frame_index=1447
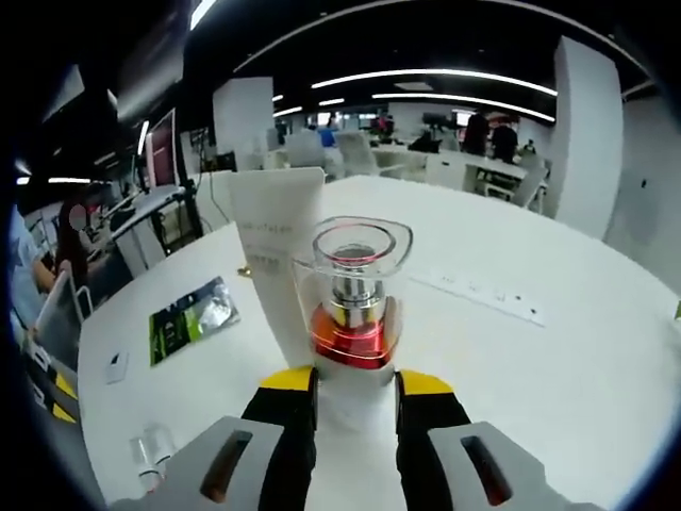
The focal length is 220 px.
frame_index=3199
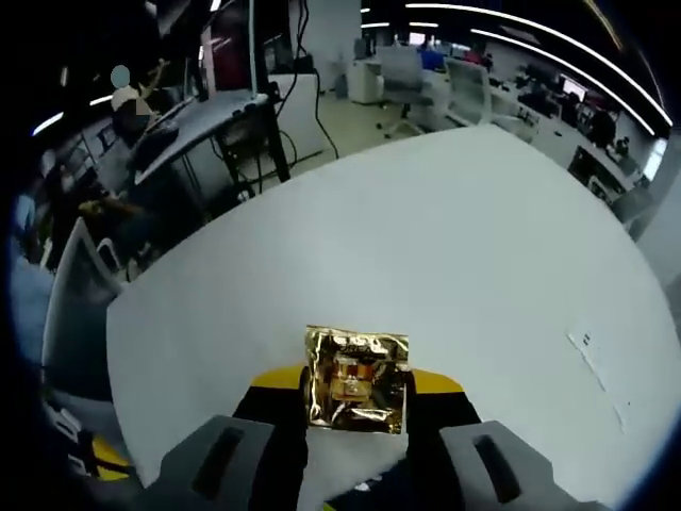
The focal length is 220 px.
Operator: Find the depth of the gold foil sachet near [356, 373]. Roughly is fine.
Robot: 11 cm
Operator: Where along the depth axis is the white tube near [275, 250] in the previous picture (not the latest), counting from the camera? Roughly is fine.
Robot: 10 cm
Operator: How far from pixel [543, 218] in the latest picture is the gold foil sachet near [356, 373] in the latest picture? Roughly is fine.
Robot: 41 cm
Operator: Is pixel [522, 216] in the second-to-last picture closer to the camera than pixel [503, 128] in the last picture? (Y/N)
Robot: Y
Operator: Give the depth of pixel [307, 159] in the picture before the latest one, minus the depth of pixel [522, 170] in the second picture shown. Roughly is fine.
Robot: 194 cm
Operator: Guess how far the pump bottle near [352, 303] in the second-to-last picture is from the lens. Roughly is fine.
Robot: 8 cm
